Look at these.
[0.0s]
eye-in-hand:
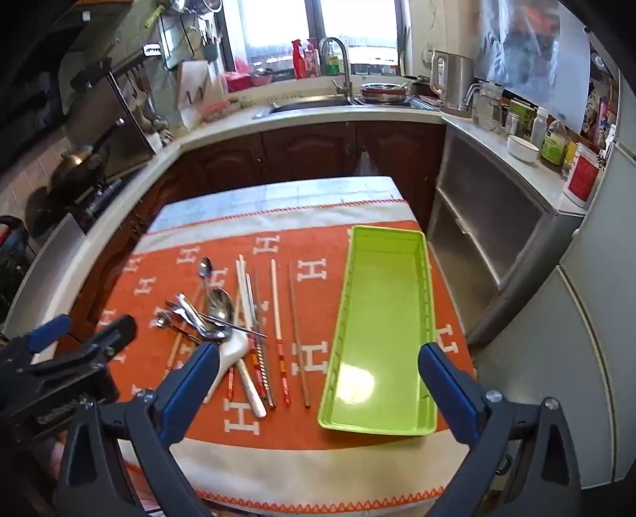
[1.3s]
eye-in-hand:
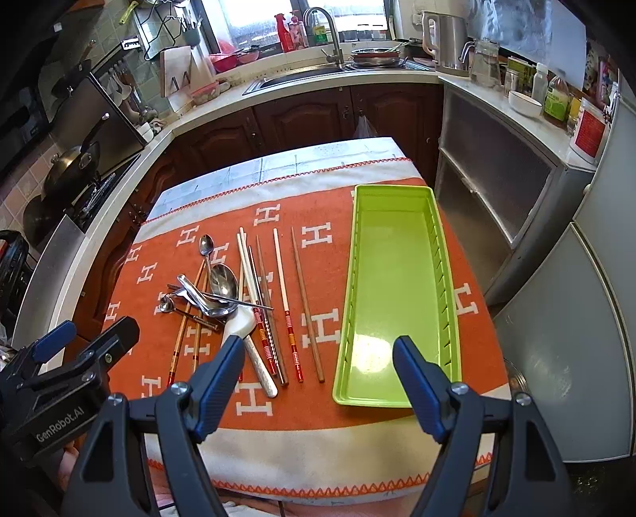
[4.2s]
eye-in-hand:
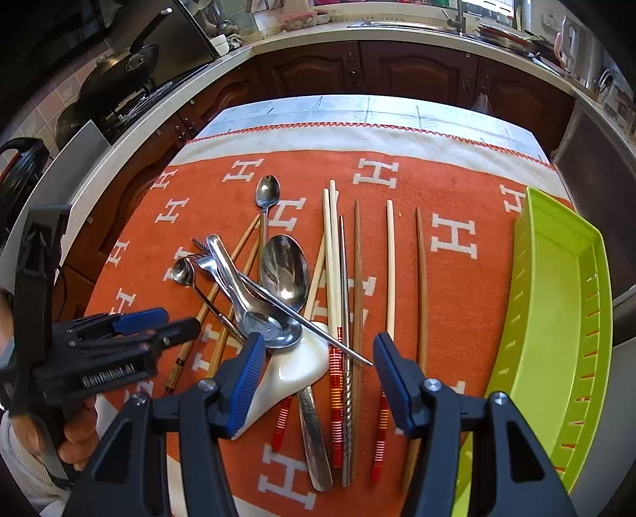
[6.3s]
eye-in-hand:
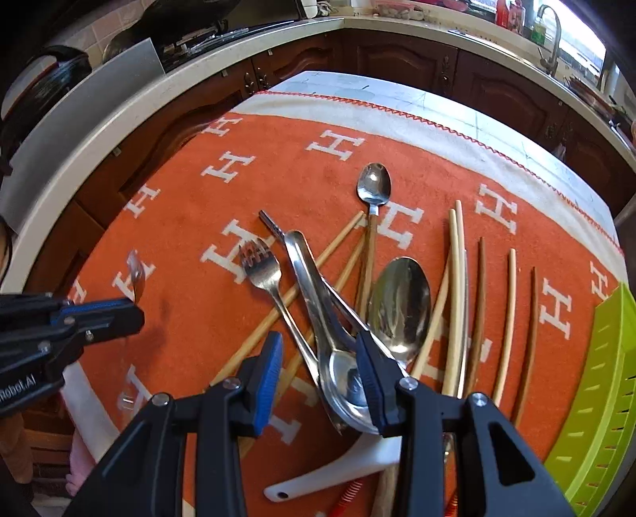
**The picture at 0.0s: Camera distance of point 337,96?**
Approx. 104.4cm

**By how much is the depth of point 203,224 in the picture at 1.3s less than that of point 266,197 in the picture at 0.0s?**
12.3cm

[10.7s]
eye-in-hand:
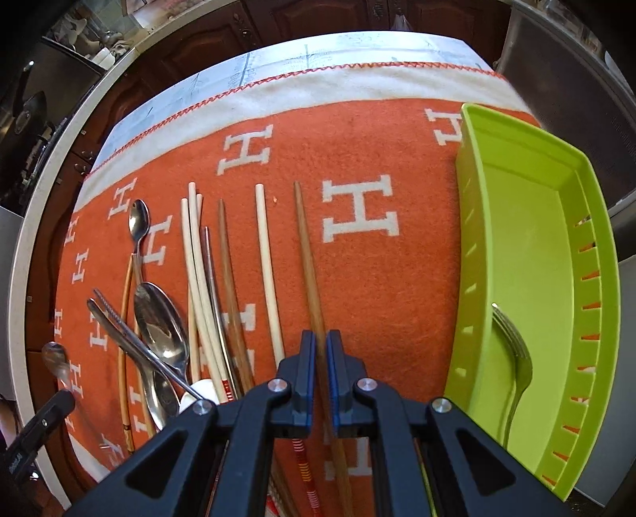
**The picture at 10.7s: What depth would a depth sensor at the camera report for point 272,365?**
Approx. 13.3cm

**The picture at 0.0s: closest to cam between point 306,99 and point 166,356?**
Point 166,356

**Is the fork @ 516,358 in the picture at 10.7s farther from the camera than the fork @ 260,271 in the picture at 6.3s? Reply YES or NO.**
NO

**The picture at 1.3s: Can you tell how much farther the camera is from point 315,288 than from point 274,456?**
Approx. 11.1cm

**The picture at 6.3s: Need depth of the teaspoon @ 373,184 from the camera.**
Approx. 18.6cm

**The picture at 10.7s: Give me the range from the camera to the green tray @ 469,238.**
Approx. 11.0cm

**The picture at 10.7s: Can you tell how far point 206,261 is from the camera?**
Approx. 15.2cm

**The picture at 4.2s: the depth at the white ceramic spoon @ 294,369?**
Approx. 15.4cm

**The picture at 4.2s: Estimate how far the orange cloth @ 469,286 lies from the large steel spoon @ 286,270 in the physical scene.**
Approx. 15.1cm

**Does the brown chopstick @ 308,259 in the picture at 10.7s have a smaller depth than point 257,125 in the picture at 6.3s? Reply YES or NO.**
YES

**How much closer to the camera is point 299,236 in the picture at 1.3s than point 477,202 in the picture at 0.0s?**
28.7cm

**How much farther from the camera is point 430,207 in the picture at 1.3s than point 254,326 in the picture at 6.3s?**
16.8cm

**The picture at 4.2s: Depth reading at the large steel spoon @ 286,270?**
Approx. 19.0cm

